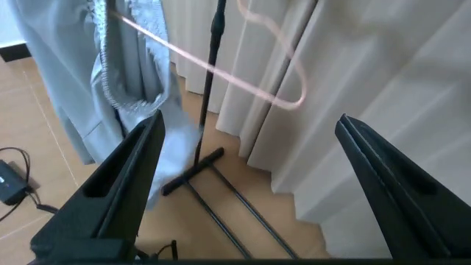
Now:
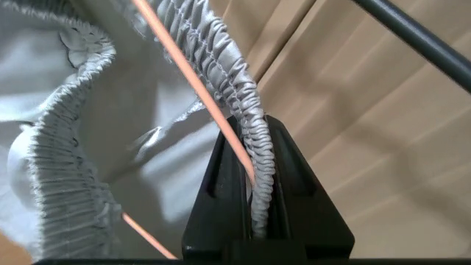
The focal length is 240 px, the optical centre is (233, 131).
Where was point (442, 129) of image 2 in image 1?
out of view
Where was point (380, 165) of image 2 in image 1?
[442, 102]
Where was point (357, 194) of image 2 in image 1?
[419, 139]
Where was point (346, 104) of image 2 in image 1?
[393, 43]
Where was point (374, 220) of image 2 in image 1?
[444, 164]
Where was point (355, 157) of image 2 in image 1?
[412, 99]
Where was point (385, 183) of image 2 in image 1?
[451, 121]
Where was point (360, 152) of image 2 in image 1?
[416, 92]
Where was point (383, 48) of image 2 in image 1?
out of view
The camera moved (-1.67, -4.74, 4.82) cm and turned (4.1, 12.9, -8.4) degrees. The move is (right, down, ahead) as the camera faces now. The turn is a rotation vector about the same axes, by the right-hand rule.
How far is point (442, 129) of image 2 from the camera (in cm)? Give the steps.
Same point in image 1: out of view, so can't triangulate
Estimated depth ≈ 48.5 cm
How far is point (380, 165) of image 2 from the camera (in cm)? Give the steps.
Same point in image 1: (442, 102)
Lens distortion: small
Without the rotation = (442, 102) rotated by (-4.1, -12.9, 8.4) degrees = (362, 145)
Disparity in y = 145 − 165 = -20 px
Pixels from centre = 145 − 131 = 14 px
Depth = (focal length × move down − pixels from centre × move ahead) ÷ disparity = (240 × (-4.74) − 14 × 4.82) ÷ (-20) = (-1137.6 − 67.48) ÷ (-20) = -1205.08 ÷ (-20) = 60.3 cm
